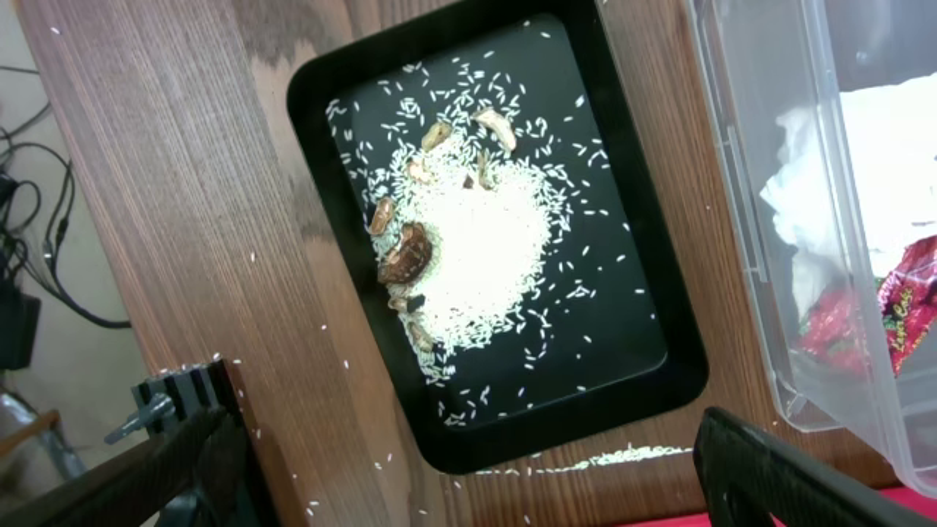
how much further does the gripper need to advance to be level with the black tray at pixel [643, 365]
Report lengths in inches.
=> Approx. 7.5 in.
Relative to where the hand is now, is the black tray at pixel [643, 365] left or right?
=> The black tray at pixel [643, 365]? right.
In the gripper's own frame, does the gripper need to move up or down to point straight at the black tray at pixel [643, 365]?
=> Move down.
